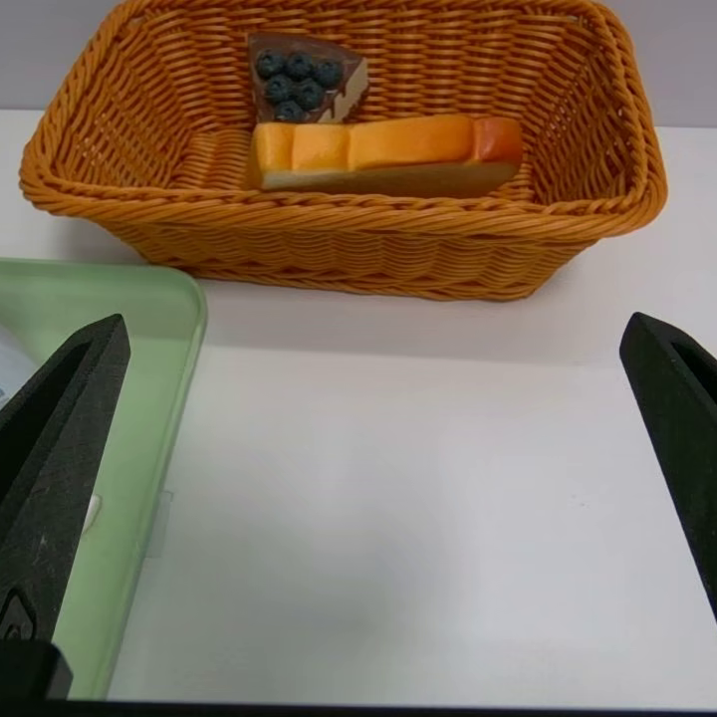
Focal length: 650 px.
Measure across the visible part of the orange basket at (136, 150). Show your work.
Real span ≈ 29.5 cm
Opposite edges: (25, 149), (658, 149)
Span in the image = 658 - 25 = 633 px
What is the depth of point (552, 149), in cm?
38.2
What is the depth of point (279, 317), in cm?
35.8
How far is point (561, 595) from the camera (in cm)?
26.3
